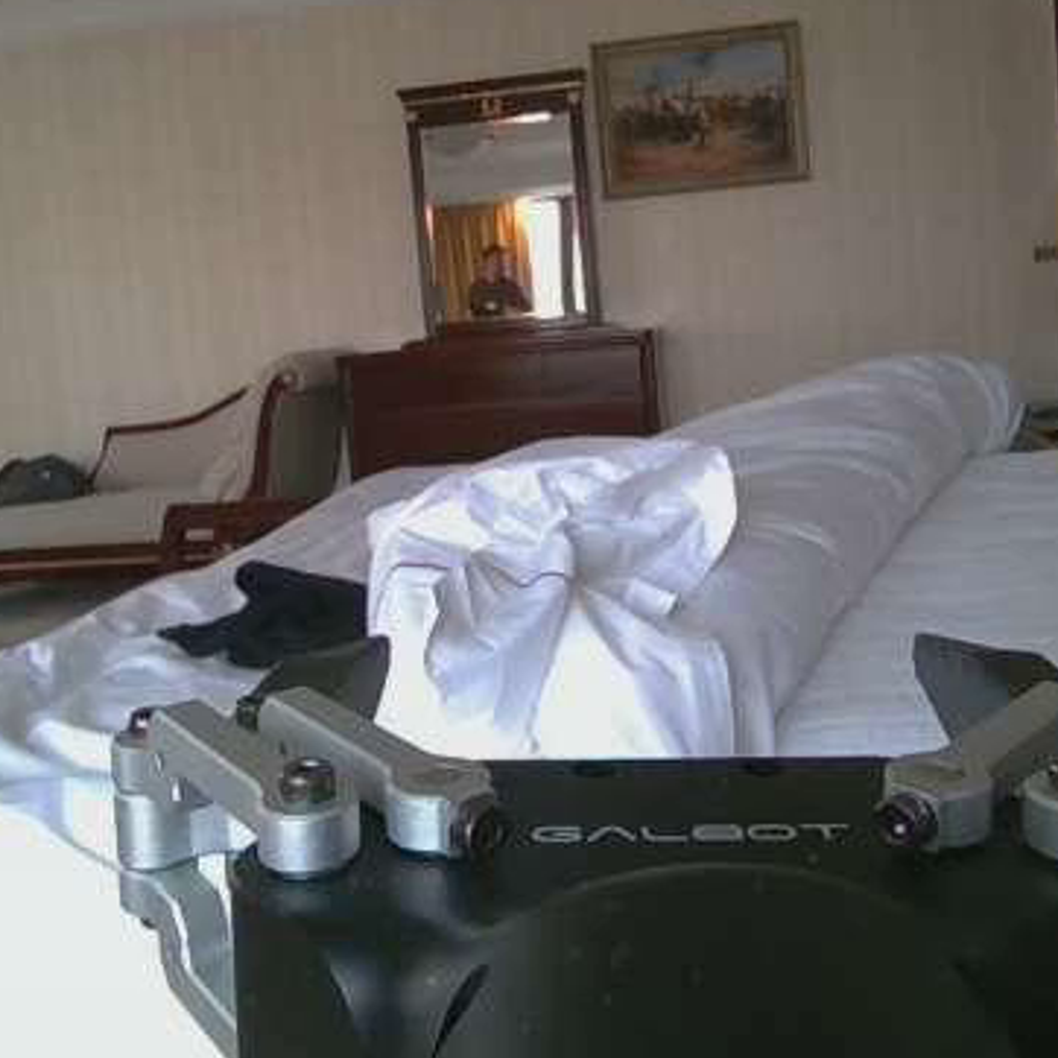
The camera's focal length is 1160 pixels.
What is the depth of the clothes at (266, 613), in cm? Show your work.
Real span: about 12.3 cm
Edges: (256, 671), (276, 565)
Span in the image = sqrt((276 - 256)^2 + (671 - 565)^2) = 108 px
Depth = focal length * real span / span in the image = 1160 * 12.3 / 108 = 132.1 cm
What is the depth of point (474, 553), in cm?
97.7
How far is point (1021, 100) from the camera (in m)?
4.28
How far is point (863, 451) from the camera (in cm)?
173.5
